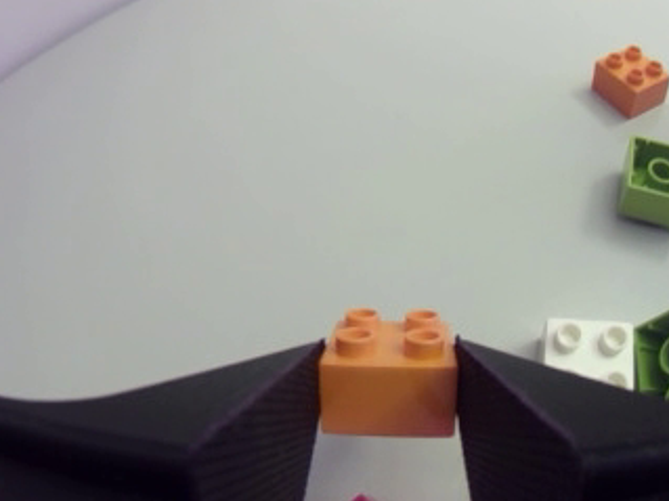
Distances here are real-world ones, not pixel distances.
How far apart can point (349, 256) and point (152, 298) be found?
99 millimetres

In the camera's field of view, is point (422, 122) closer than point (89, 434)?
No

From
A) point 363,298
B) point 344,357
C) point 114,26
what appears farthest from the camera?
point 114,26

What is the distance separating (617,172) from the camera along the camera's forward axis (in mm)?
191

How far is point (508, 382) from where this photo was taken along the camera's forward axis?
6.9 centimetres

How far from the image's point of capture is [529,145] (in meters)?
0.212

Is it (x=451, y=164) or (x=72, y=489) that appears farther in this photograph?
(x=451, y=164)

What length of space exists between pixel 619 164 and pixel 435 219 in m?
0.094

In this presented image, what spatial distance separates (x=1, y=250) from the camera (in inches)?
11.01

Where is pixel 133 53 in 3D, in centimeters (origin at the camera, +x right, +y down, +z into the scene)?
(-18.6, -17.4, 37.8)

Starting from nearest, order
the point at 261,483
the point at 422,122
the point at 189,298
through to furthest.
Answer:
the point at 261,483 < the point at 189,298 < the point at 422,122

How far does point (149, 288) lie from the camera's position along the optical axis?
224 millimetres

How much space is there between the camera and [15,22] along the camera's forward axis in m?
0.446

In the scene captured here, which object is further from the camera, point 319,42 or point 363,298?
point 319,42

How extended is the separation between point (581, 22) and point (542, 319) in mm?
215

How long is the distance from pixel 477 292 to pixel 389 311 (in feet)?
0.116

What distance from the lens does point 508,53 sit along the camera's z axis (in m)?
0.253

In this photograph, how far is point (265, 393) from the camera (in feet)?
0.235

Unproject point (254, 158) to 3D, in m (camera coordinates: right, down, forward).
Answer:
(-0.044, -0.050, 0.254)

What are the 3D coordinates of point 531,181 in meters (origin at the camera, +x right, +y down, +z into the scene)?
(0.089, -0.031, 0.200)

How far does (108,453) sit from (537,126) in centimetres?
23.0

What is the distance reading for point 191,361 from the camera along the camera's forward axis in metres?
0.196

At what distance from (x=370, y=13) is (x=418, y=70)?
0.085 m
